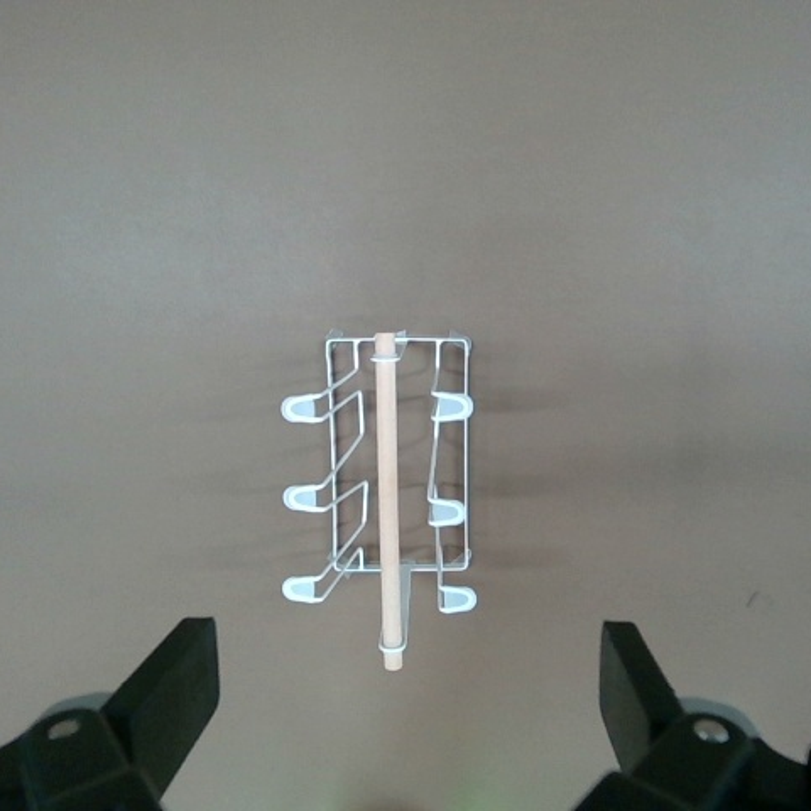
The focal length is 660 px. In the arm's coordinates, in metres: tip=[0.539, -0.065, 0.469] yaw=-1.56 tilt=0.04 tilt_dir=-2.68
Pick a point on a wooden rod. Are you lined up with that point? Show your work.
Wooden rod: at (386, 338)
Where the gripper would land: (430, 415)
Offset right in the image ≈ -0.026 m
Offset up in the image ≈ 0.076 m
Image right, in the arm's axes = (cos(yaw), sin(yaw)) = (cos(-1.56), sin(-1.56)) = (0.011, -1.000)
Image up, in the arm's axes = (-sin(yaw), cos(yaw)) = (1.000, 0.011)
Move = offset right · image right + offset up · image up = -0.026 · (0.011, -1.000) + 0.076 · (1.000, 0.011) = (0.076, 0.027) m
Target = tip + move = (0.539, -0.065) + (0.076, 0.027) = (0.615, -0.038) m
Length of the move = √(0.076² + 0.027²) = 0.081 m
Lined up (within 0.02 m)? 0.081 ≥ 0.02, so no
